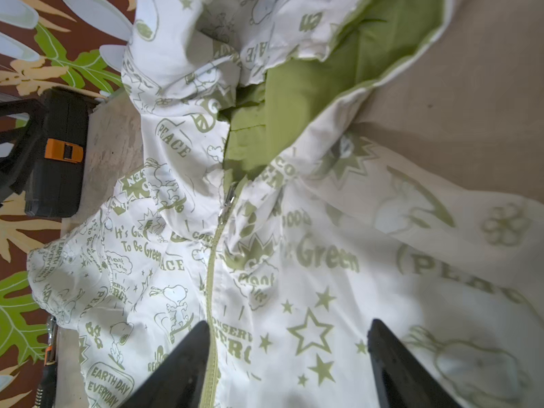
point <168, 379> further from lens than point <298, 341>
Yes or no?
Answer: no
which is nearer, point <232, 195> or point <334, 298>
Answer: point <334, 298>
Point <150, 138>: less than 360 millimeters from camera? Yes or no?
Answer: yes
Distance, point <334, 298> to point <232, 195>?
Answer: 102 millimeters
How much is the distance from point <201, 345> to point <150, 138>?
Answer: 190 millimeters
